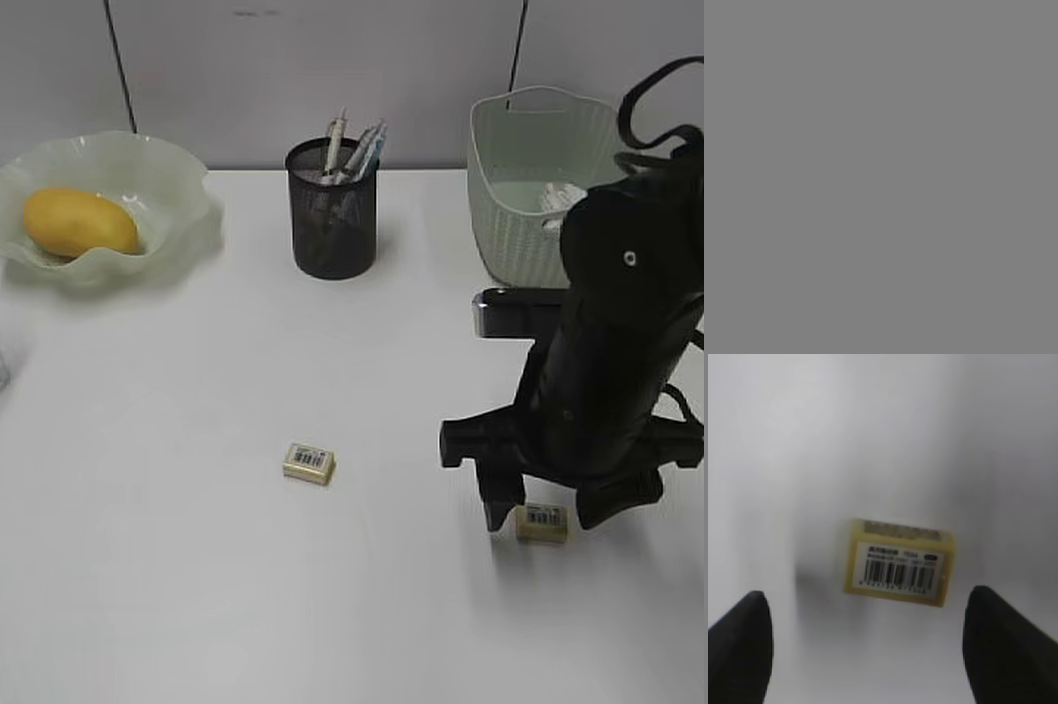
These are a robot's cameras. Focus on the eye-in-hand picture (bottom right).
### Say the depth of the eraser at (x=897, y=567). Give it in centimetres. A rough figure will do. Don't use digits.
Thirteen centimetres

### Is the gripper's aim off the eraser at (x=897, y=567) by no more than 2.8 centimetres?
Yes

